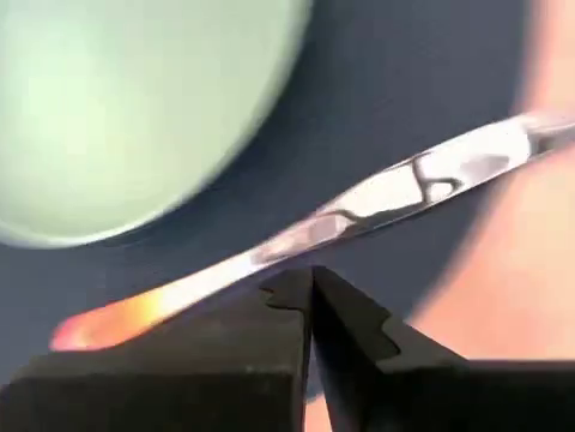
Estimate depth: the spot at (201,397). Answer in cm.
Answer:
roughly 3 cm
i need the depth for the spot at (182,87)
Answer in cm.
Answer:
roughly 17 cm
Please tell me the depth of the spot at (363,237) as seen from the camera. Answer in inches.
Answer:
roughly 6 in
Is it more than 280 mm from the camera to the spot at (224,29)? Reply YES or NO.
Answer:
NO
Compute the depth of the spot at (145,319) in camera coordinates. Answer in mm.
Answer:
roughly 172 mm
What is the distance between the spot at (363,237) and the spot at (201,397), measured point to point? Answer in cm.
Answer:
roughly 12 cm
